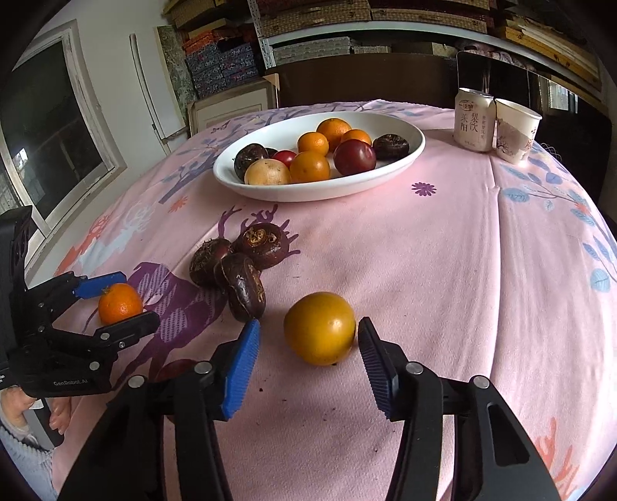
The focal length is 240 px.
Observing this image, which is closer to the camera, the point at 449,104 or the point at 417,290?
the point at 417,290

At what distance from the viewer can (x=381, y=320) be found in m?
0.132

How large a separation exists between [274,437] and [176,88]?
1.727 m

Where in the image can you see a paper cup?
(515, 131)

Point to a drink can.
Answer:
[473,120]

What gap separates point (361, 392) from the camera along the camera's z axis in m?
0.107

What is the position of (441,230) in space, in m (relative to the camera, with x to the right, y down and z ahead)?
(0.104, -0.026, 0.168)

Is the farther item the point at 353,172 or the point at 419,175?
the point at 419,175

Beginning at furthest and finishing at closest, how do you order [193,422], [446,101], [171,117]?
[171,117] > [446,101] > [193,422]

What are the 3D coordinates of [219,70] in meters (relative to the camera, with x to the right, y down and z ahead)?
(-0.553, -1.172, 1.015)

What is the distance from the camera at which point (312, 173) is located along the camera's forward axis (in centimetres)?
20.0

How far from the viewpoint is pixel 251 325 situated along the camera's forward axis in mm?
109

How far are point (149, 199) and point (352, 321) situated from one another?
39.0 centimetres

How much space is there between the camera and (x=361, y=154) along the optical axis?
0.196 metres

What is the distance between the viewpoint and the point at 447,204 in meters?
0.187

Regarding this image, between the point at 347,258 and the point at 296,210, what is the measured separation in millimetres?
78

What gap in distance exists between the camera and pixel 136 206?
0.315 metres

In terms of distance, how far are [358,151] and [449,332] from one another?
0.546ft

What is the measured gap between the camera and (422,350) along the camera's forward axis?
0.373 feet

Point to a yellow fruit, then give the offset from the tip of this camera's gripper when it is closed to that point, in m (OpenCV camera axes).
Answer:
[319, 328], offset (0.003, -0.008, -0.029)
